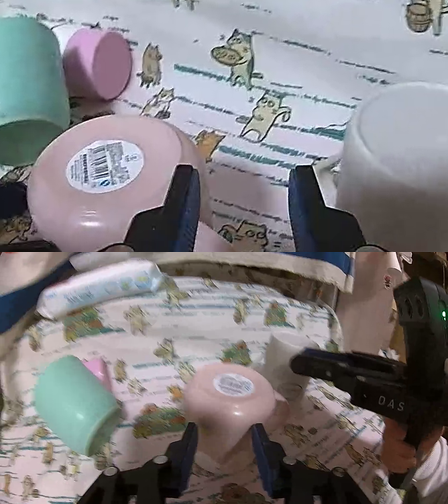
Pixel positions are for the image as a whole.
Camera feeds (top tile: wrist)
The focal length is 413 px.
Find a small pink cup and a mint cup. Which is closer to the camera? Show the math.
Small pink cup: pixel (97, 52), depth ≈ 34.8 cm
Mint cup: pixel (8, 89), depth ≈ 25.8 cm
Compare the depths: 25.8 < 34.8
Closer: mint cup
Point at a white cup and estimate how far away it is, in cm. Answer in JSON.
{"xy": [424, 169], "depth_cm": 12.8}
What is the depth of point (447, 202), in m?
0.118
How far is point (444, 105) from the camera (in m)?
0.161
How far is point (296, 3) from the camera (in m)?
0.301
